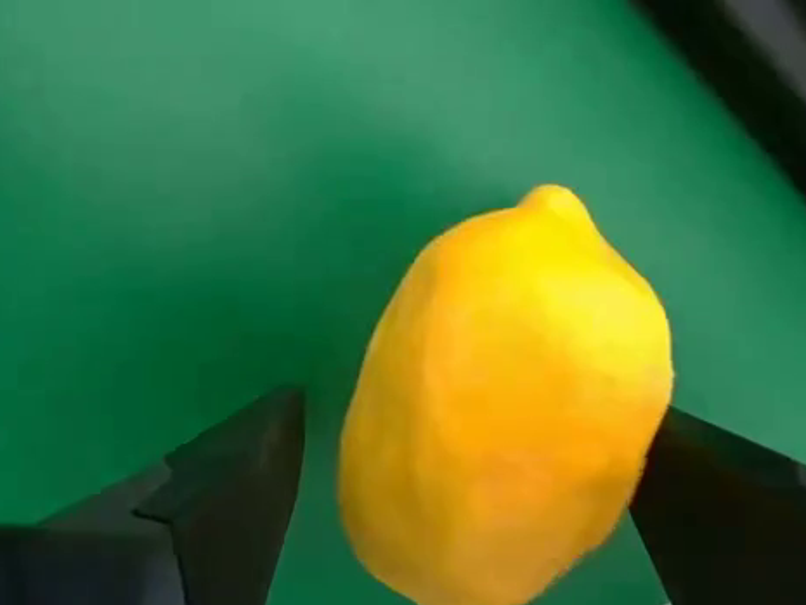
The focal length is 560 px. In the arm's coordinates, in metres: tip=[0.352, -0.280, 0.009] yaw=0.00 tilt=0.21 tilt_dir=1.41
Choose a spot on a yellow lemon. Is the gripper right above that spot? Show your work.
Yellow lemon: at (510, 382)
Where the gripper would land: (460, 410)
Gap right in the picture ≈ 0.002 m
Gap up in the picture ≈ 0.015 m
Picture right, in the arm's axes = (cos(yaw), sin(yaw)) = (cos(0.00), sin(0.00)) = (1.000, 0.000)
Picture up, in the arm's axes = (-sin(yaw), cos(yaw)) = (0.000, 1.000)
Move = gap right × picture right + gap up × picture up = 0.002 × (1.000, 0.000) + 0.015 × (0.000, 1.000) = (0.002, 0.015) m
New position = tip + move = (0.352, -0.280) + (0.002, 0.015) = (0.354, -0.265) m
Length of the move = √(0.002² + 0.015²) = 0.015 m
Lined up (within 0.02 m)? 0.015 < 0.02, so yes
